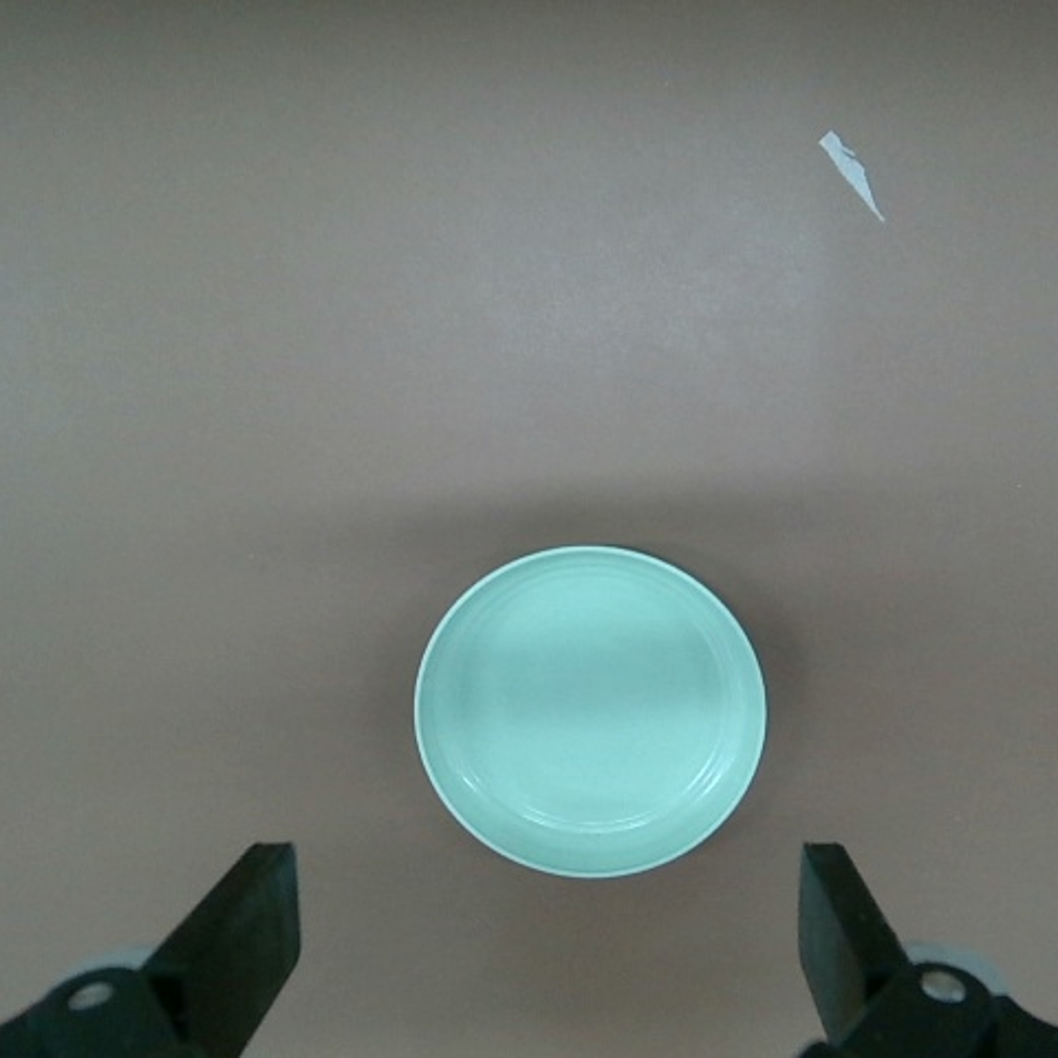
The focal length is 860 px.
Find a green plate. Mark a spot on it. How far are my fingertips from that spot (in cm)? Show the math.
Where the fingertips would meet: at (550, 861), depth: about 16.4 cm
Green plate: at (589, 688), depth: about 49.6 cm
Ahead = object depth - fingertip depth = 49.6 - 16.4 = 33.2 cm
Right of the fingertips: about 0.2 cm
Down from the fingertips: about 2.5 cm
Total distance = sqrt(ahead^2 + right^2 + down^2) = sqrt(33.2^2 + 0.2^2 + 2.5^2) = 33.3 cm
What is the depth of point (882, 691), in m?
0.50
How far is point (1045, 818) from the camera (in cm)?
51.0
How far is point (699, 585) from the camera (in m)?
0.47
